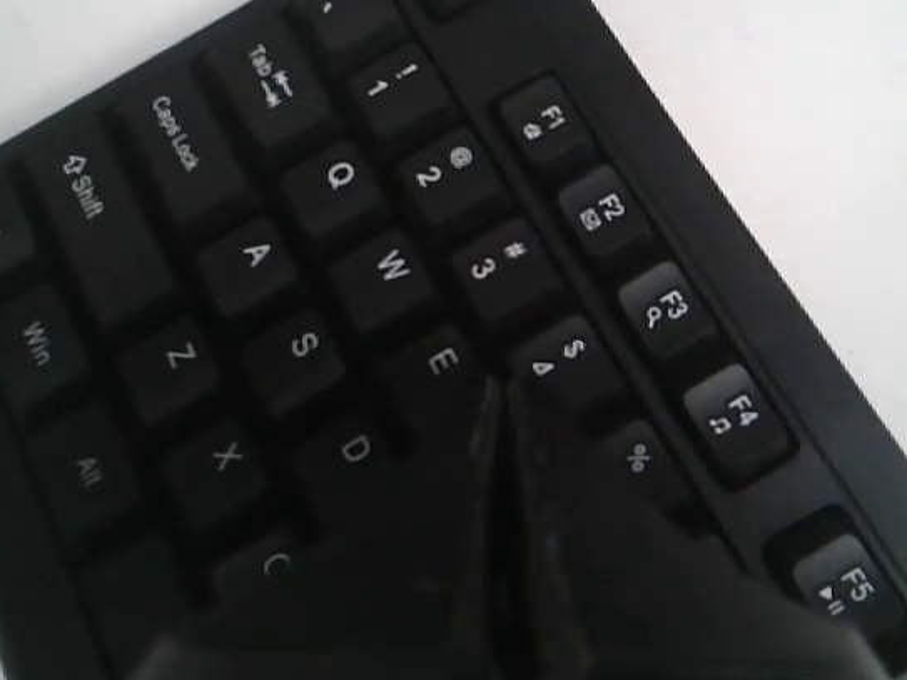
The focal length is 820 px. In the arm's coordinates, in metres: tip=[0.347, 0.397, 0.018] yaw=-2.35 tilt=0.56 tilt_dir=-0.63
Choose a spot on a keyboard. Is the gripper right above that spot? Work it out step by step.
Keyboard: at (405, 181)
Going straight down, the gripper lands at: (506, 473)
Gap right in the image ≈ -0.018 m
Gap up in the image ≈ 0.048 m
Image right, in the arm's axes = (cos(yaw), sin(yaw)) = (cos(-2.35), sin(-2.35)) = (-0.703, -0.711)
Image up, in the arm's axes = (-sin(yaw), cos(yaw)) = (0.711, -0.703)
Move = gap right × image right + gap up × image up = -0.018 × (-0.703, -0.711) + 0.048 × (0.711, -0.703) = (0.047, -0.021) m
Goal = tip + move = (0.347, 0.397) + (0.047, -0.021) = (0.394, 0.376) m
Distance to move = √(0.047² + (-0.021)²) = 0.051 m
Lined up (within 0.02 m)? 0.051 ≥ 0.02, so no
